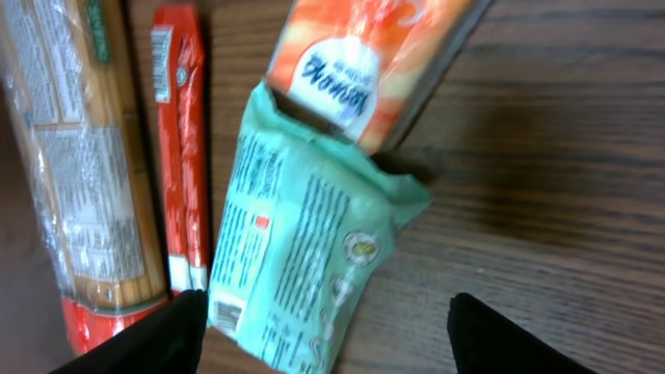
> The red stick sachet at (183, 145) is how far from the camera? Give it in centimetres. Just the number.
16.0
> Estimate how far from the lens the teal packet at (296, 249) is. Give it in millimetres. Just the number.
127
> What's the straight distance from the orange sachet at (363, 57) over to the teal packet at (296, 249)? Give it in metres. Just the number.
0.072
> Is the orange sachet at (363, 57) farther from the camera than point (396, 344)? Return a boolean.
False
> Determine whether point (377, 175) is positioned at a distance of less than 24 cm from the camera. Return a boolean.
True
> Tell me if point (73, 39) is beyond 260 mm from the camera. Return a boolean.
False
